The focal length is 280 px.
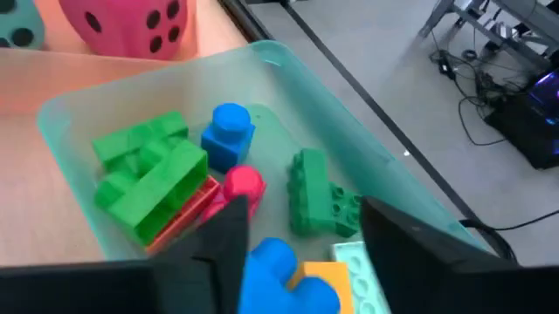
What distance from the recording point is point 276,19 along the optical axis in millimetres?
1851

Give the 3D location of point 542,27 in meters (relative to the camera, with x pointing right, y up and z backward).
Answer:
(1.545, 0.778, -1.664)

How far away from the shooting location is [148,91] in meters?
0.195

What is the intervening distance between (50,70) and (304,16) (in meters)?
2.044

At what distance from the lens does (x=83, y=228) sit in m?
0.187

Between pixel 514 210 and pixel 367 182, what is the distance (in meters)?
1.729

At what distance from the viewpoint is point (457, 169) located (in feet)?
5.063

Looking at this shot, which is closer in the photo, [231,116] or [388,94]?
[231,116]

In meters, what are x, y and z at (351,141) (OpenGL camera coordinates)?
(0.058, 0.014, -0.234)

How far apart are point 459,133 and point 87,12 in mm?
1953

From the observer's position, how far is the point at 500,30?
79.87 inches

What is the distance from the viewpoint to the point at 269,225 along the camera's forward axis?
221 mm

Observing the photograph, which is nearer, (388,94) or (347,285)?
(347,285)

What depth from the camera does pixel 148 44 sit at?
0.250m

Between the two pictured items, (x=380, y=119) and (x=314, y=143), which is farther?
(x=380, y=119)

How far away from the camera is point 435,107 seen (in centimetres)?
179.6

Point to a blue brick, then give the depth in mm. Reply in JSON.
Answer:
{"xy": [279, 267], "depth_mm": 152}
